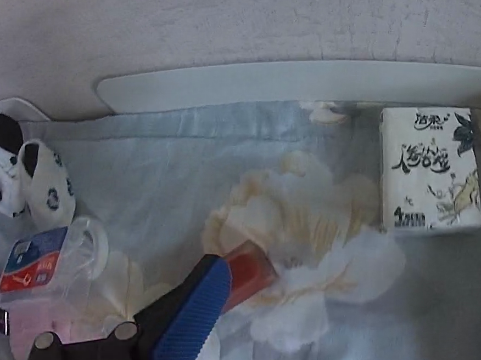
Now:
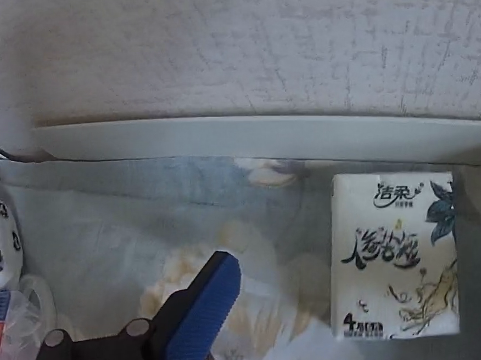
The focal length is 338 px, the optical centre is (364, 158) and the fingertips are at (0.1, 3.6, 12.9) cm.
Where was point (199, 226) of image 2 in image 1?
[264, 157]
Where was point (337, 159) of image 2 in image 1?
[383, 101]
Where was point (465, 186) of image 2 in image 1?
[479, 125]
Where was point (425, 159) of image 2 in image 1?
[448, 102]
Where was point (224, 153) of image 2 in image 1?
[290, 97]
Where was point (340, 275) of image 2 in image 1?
[390, 179]
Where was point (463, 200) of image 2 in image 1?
[478, 135]
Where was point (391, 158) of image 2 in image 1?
[423, 100]
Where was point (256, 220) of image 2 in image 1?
[315, 150]
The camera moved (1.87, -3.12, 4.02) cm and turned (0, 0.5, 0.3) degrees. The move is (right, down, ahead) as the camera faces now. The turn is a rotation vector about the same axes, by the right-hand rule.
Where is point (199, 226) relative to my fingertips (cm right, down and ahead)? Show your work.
Same point in image 1: (264, 157)
Lens distortion: too large to triangulate
Depth by eye ≈ 13.5 cm
Right of the camera ≈ -7.4 cm
Down from the camera ≈ 3.0 cm
Offset = (right, down, depth) − fingertips = (-7.4, 3.0, 13.5) − (0.1, 3.6, 12.9) = (-7.5, -0.6, 0.6) cm
Would closing now pinch that exact spot? no
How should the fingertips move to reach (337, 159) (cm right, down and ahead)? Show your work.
Same point in image 1: (383, 101)
Lens distortion: small
With the camera's turn undone = (383, 101) rotated by (0, -0.5, -0.3) degrees = (380, 101)
Disparity in y = 101 − 159 = -58 px
Pixels from centre = 101 − 158 = -57 px
Depth = (focal length × move down − pixels from centre × move ahead) / disparity = (338 × (-3.12) − (-57) × 4.02) / (-58) = (-1054.56 − (-229.14)) / (-58) = -825.42 / (-58) = 14.2 cm
Right of the camera = (x − centre x) × depth / focal length = (337 − 364) × 14.2 / 338 = -1.1 cm
Down from the camera = (y − centre y) × depth / focal length = (159 − 158) × 14.2 / 338 = 0.0 cm
Offset = (right, down, depth) − fingertips = (-1.1, 0.0, 14.2) − (0.1, 3.6, 12.9) = (-1.2, -3.6, 1.3) cm
Would closing now pinch that exact spot? no
